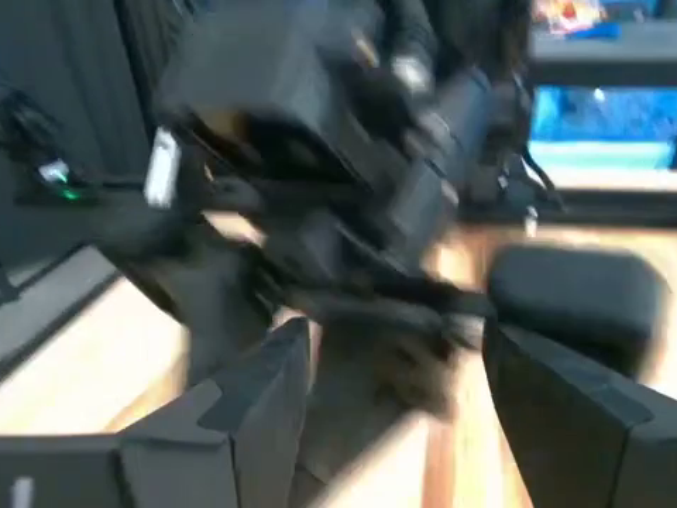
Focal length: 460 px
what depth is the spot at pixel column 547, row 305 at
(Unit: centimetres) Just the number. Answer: 11.4
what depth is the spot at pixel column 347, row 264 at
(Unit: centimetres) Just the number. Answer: 14.0
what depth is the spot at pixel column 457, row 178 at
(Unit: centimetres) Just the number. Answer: 14.7
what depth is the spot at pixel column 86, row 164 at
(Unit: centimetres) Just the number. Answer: 69.5
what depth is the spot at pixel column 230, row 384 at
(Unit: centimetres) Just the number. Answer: 7.1
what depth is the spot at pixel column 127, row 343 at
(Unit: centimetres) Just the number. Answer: 38.0
